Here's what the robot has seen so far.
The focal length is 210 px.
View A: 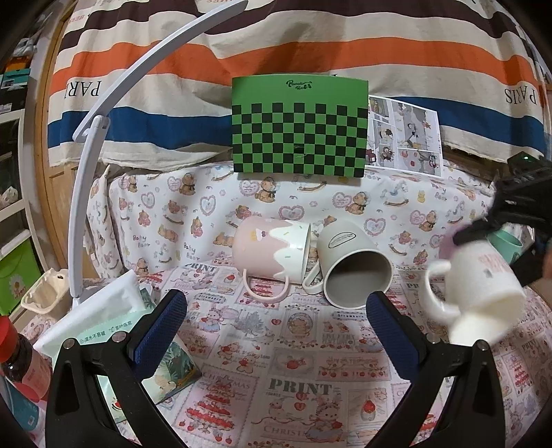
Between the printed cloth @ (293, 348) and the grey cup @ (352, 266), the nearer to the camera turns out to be the printed cloth.
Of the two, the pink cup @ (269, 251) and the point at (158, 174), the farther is the point at (158, 174).
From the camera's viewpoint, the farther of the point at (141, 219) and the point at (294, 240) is the point at (141, 219).
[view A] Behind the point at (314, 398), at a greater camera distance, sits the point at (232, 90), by 9 centimeters.
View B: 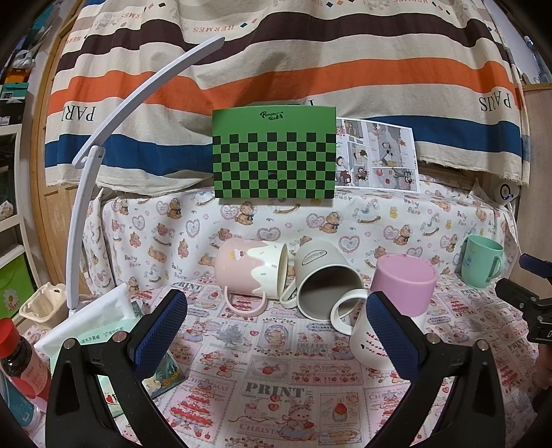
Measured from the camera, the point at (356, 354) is 18 centimeters away.
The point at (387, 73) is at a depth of 32 centimeters.
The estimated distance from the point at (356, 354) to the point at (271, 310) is 13 centimeters.
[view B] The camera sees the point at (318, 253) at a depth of 27 centimeters.
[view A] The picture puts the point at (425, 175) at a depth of 32 centimeters.
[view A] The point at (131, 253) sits 34 centimeters from the camera.
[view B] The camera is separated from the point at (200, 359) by 18 centimeters.
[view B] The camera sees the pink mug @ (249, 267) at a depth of 27 centimeters.
